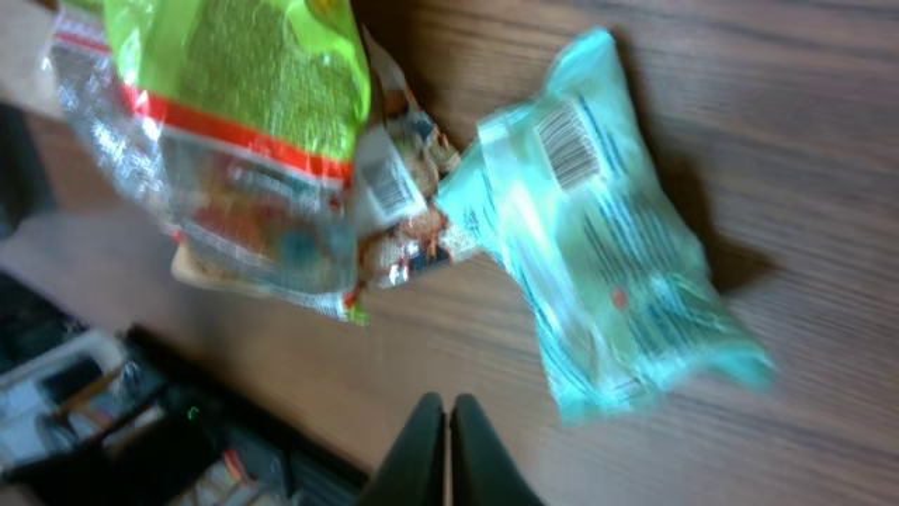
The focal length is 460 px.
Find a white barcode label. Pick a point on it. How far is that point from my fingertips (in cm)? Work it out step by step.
Where the fingertips would meet: pixel (444, 418), depth ≈ 9.5 cm
White barcode label: pixel (566, 139), depth ≈ 13.9 cm
Ahead = object depth - fingertip depth = 13.9 - 9.5 = 4.4 cm
Right of the fingertips ≈ 3.7 cm
Down from the fingertips ≈ -6.9 cm
Total distance = sqrt(ahead^2 + right^2 + down^2) = sqrt(4.4^2 + 3.7^2 + (-6.9)^2) = 9.0 cm
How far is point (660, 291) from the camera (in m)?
0.14
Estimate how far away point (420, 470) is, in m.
0.06
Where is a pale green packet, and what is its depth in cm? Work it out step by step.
Location: (554, 196)
Edges: (517, 105), (659, 394)
Size in the image = sqrt((659 - 517)^2 + (394 - 105)^2) = 322 px
True size ≈ 10.9 cm
Distance from the camera = focal length * true size / size in the image = 460 * 10.9 / 322 = 15.6 cm
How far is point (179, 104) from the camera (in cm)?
13.8
